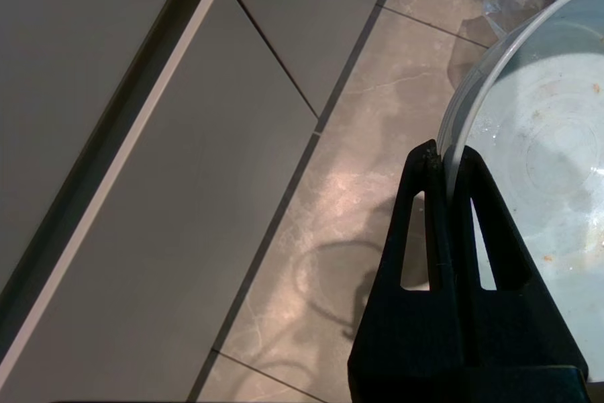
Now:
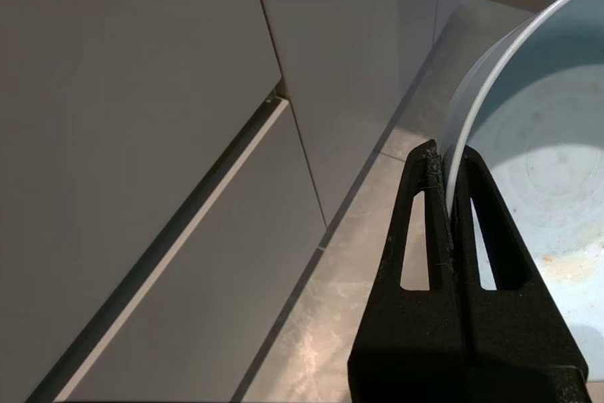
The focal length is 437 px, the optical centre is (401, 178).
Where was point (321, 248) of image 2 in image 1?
[316, 133]
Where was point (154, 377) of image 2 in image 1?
[111, 350]
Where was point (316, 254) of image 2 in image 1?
[312, 141]
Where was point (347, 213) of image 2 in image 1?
[345, 90]
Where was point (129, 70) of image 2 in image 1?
out of view
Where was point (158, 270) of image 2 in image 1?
[60, 264]
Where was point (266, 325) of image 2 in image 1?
[255, 238]
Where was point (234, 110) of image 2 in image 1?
[114, 20]
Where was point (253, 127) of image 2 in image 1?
[167, 31]
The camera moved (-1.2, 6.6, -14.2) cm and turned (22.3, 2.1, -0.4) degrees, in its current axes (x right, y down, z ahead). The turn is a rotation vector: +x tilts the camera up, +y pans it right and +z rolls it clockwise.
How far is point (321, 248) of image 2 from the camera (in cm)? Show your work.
Same point in image 1: (316, 133)
Lens distortion: small
With the camera's turn undone = (316, 133) rotated by (-22.3, -2.1, 0.4) degrees = (295, 306)
Parallax in y = 306 - 248 = 58 px
Pixels from centre = 306 - 178 = 128 px
Depth = (focal length * move down - pixels from centre * move ahead) / parallax = (437 * 6.6 - 128 * (-14.2)) / 58 = (2884.2 - (-1817.6)) / 58 = 4701.8 / 58 = 81.1 cm
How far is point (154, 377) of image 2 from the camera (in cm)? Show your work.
Same point in image 1: (111, 350)
Lens distortion: small
With the camera's turn undone = (111, 350) rotated by (-22.3, -2.1, 0.4) degrees = (-6, 604)
Parallax in y = 604 - 377 = 227 px
Pixels from centre = 604 - 178 = 426 px
Depth = (focal length * move down - pixels from centre * move ahead) / parallax = (437 * 6.6 - 426 * (-14.2)) / 227 = (2884.2 - (-6049.2)) / 227 = 8933.4 / 227 = 39.4 cm
